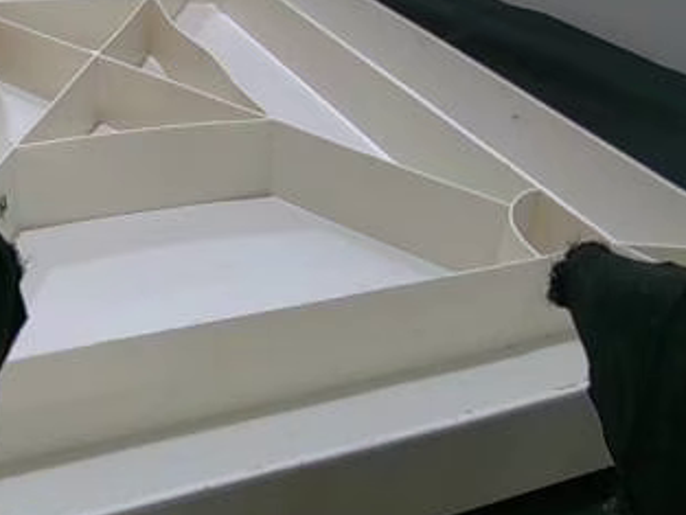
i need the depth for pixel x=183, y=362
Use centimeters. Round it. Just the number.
20
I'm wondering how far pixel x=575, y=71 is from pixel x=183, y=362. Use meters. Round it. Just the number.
0.44
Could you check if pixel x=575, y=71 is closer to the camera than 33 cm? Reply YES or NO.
NO
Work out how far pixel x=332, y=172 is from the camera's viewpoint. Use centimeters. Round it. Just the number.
31
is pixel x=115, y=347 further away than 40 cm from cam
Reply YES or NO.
NO
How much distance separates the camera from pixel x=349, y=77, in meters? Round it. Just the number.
0.41
